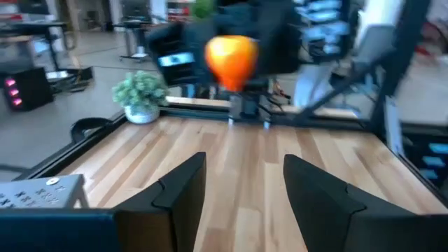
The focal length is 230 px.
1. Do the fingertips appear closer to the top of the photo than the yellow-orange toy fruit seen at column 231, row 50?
no
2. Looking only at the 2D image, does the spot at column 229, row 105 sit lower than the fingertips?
no
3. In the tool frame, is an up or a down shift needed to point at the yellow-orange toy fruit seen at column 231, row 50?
up
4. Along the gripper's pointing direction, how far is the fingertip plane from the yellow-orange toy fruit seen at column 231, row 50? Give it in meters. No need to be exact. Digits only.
0.04
